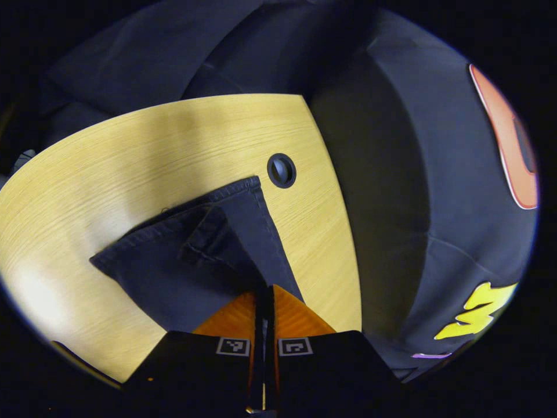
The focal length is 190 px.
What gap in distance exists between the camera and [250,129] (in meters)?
0.245

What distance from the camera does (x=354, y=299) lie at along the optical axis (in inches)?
17.26

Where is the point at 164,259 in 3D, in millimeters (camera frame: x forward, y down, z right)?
(156, 58, -115)

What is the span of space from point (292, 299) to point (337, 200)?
30.1cm

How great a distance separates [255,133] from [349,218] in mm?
273

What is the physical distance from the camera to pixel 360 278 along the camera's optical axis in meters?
0.429

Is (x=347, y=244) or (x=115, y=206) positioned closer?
(x=115, y=206)

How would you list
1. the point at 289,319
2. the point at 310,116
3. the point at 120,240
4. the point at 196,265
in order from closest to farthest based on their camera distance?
the point at 289,319 < the point at 120,240 < the point at 196,265 < the point at 310,116

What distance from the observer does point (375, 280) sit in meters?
0.387

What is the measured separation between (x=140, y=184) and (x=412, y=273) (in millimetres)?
481

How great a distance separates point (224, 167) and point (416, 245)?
0.347 m

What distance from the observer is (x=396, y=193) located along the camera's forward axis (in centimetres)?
26.8

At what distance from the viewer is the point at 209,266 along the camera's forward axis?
187 mm

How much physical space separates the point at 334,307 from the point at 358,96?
507 mm

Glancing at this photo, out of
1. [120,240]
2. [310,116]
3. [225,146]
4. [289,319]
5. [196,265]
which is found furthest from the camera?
[310,116]

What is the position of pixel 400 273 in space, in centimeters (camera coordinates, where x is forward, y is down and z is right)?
(32.0, 15.8, 26.9)

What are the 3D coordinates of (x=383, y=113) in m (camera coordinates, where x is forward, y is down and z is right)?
(0.228, -0.175, 0.173)

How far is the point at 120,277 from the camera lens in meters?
0.122

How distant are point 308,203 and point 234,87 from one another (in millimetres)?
402

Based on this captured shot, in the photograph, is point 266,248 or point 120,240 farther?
point 266,248

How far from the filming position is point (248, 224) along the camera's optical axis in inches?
9.00

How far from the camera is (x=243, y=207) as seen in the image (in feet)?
0.741

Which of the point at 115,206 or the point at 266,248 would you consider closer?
the point at 115,206
